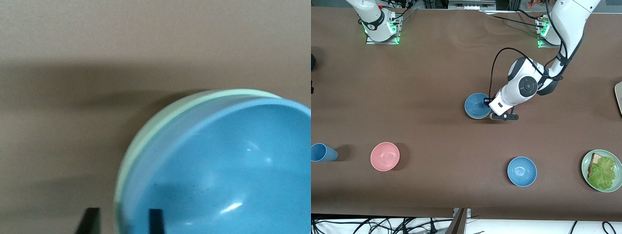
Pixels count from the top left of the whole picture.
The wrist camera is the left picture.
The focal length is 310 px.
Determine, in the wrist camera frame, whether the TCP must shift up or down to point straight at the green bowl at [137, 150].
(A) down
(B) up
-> B
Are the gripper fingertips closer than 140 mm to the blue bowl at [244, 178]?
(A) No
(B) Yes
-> B
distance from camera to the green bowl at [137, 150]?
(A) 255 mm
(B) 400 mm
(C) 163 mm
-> C
